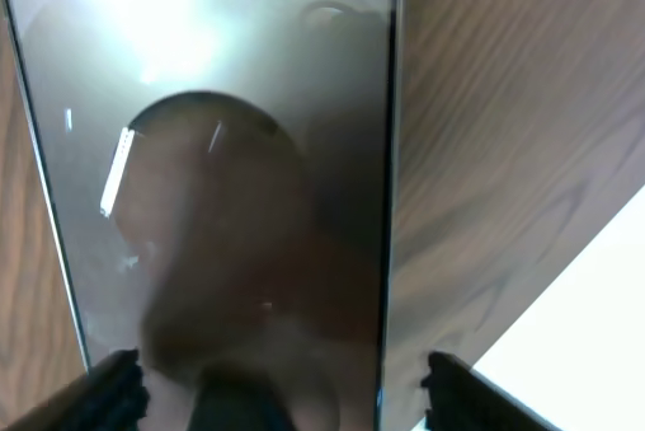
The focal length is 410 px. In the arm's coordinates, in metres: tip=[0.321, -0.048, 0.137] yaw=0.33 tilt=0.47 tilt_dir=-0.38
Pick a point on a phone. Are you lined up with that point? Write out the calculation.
Phone: at (211, 103)
Going straight down, the gripper lands at: (182, 99)
Offset right in the picture ≈ 0.013 m
Offset up in the picture ≈ -0.005 m
Picture right, in the arm's axes = (cos(yaw), sin(yaw)) = (cos(0.33), sin(0.33)) = (0.946, 0.324)
Picture up, in the arm's axes = (-sin(yaw), cos(yaw)) = (-0.324, 0.946)
Move = offset right × picture right + offset up × picture up = 0.013 × (0.946, 0.324) + (-0.005) × (-0.324, 0.946) = (0.014, -0.001) m
Goal = tip + move = (0.321, -0.048) + (0.014, -0.001) = (0.335, -0.049) m
Distance to move = √(0.014² + (-0.001)²) = 0.014 m
Lined up (within 0.02 m)? 0.014 < 0.02, so yes
